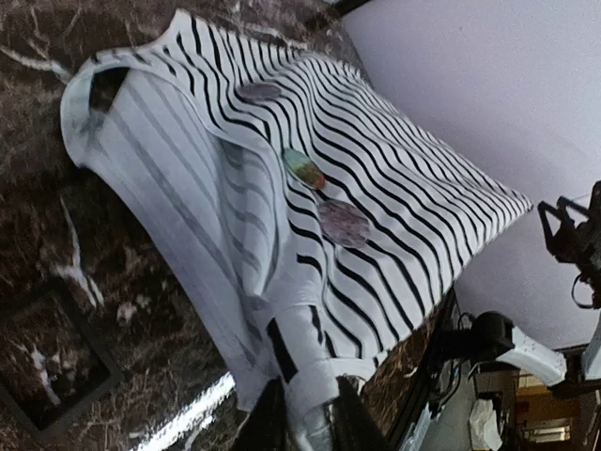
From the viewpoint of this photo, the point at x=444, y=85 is 60.9 cm away.
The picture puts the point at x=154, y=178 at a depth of 18.6 cm.
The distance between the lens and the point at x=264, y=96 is 29.9 cm.
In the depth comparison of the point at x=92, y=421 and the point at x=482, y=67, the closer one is the point at x=92, y=421.
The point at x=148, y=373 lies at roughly 18.1 cm from the camera.
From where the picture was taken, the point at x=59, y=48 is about 16.7 cm away.
